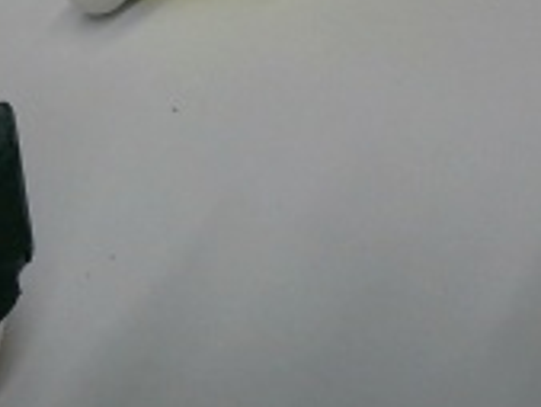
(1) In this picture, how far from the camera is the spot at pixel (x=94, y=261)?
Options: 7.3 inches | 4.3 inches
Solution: 7.3 inches
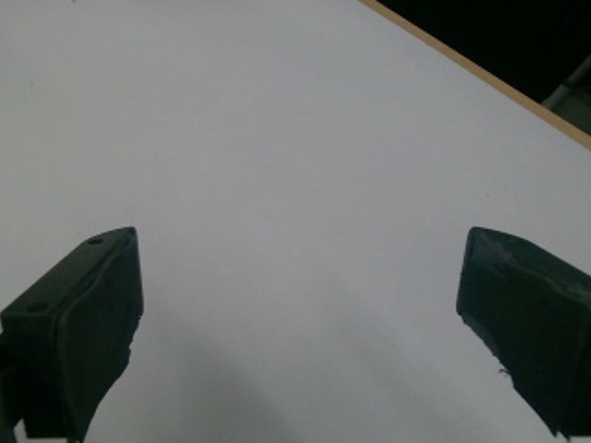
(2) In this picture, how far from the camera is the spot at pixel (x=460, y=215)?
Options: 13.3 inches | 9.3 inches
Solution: 9.3 inches
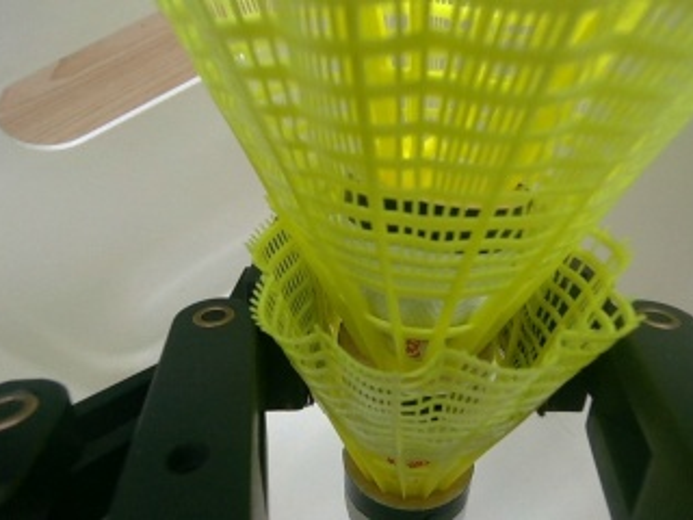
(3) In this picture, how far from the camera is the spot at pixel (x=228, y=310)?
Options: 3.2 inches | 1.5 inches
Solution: 3.2 inches
